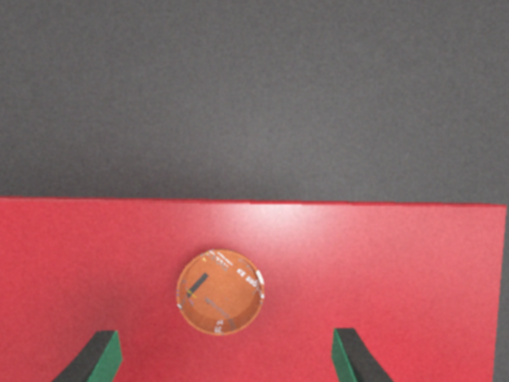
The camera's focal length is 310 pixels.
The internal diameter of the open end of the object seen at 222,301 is 64 mm.
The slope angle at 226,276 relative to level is 0 degrees.
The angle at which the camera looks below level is 85 degrees.
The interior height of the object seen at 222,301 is 16 mm.
